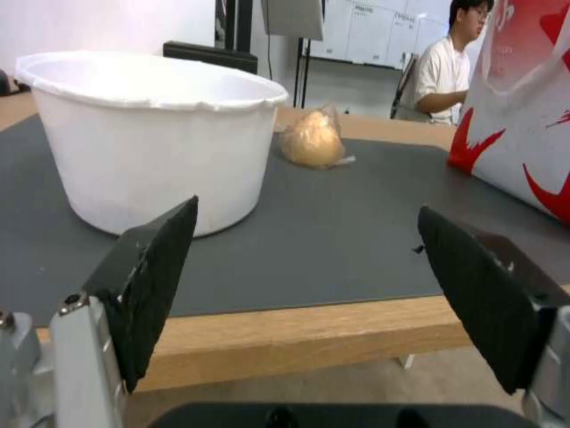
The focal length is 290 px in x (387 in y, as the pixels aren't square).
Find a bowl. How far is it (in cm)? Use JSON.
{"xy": [149, 136], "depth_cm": 21.8}
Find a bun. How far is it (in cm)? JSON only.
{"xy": [313, 140], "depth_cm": 42.3}
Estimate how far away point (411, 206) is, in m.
0.423
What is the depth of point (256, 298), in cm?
23.7
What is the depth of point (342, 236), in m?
0.331
